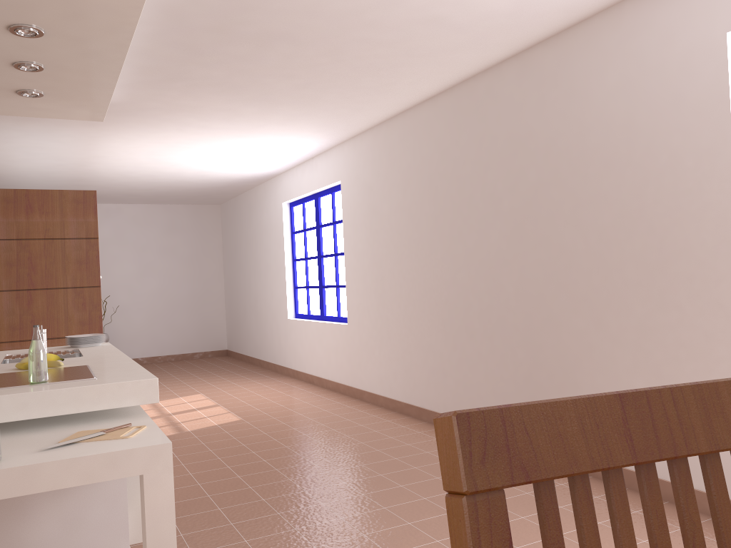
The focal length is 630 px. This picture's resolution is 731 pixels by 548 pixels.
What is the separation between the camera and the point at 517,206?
3978 mm

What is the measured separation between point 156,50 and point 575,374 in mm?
2991

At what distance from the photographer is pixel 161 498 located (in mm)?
2081

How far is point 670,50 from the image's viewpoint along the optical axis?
2979 mm

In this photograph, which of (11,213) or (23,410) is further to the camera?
(11,213)

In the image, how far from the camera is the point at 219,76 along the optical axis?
4.06 m

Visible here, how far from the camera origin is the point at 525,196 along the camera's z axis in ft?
12.8

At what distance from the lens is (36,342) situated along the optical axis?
2.54m

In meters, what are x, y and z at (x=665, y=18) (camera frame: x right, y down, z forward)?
(1.42, -1.21, 2.99)

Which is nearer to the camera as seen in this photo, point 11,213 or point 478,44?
point 478,44

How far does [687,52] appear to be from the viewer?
2904 millimetres

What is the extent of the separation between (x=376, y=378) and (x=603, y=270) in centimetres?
283

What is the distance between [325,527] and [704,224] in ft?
7.31

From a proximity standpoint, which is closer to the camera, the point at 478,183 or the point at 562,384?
the point at 562,384

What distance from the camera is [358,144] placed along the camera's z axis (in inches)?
233

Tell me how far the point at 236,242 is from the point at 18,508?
7.55 m

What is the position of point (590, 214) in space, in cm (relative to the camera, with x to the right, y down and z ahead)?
(123, -33, 345)

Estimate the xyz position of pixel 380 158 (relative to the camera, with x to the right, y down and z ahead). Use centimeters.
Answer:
(13, -102, 554)

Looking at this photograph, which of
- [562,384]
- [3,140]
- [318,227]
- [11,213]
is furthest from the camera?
[318,227]

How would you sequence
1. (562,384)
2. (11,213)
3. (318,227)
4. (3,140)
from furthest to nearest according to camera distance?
(318,227), (3,140), (11,213), (562,384)

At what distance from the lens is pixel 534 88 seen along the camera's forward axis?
3798 millimetres

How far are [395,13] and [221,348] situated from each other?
8.04 m

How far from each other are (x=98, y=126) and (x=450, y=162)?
2863 mm
